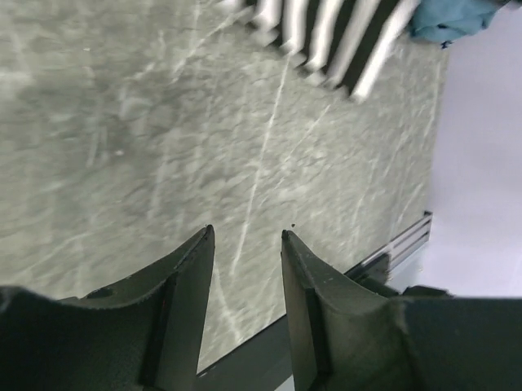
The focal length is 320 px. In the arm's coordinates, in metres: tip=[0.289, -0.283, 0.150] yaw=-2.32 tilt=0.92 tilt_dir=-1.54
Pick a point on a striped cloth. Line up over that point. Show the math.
Striped cloth: at (338, 41)
Spot straight below the gripper: (131, 182)
Error right in the picture ≈ 0.201 m
Error up in the picture ≈ 0.120 m
Picture right, in the arm's axes = (cos(yaw), sin(yaw)) = (cos(-2.32), sin(-2.32)) = (-0.681, -0.732)
Picture up, in the arm's axes = (-sin(yaw), cos(yaw)) = (0.732, -0.681)
Move = error right × picture right + error up × picture up = 0.201 × (-0.681, -0.732) + 0.120 × (0.732, -0.681) = (-0.049, -0.229) m
New position = tip + move = (0.289, -0.283) + (-0.049, -0.229) = (0.240, -0.512) m
Distance to move = √((-0.049)² + (-0.229)²) = 0.234 m
Lined up before moving (within 0.02 m)? 0.234 ≥ 0.02, so no
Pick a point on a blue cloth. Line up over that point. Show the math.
Blue cloth: at (441, 20)
Spot straight below the gripper: (131, 182)
Error right in the picture ≈ 0.407 m
Error up in the picture ≈ 0.169 m
Picture right, in the arm's axes = (cos(yaw), sin(yaw)) = (cos(-2.32), sin(-2.32)) = (-0.681, -0.732)
Picture up, in the arm's axes = (-sin(yaw), cos(yaw)) = (0.732, -0.681)
Move = error right × picture right + error up × picture up = 0.407 × (-0.681, -0.732) + 0.169 × (0.732, -0.681) = (-0.153, -0.413) m
New position = tip + move = (0.289, -0.283) + (-0.153, -0.413) = (0.136, -0.696) m
Distance to move = √((-0.153)² + (-0.413)²) = 0.440 m
Lined up before moving (within 0.02 m)? 0.440 ≥ 0.02, so no
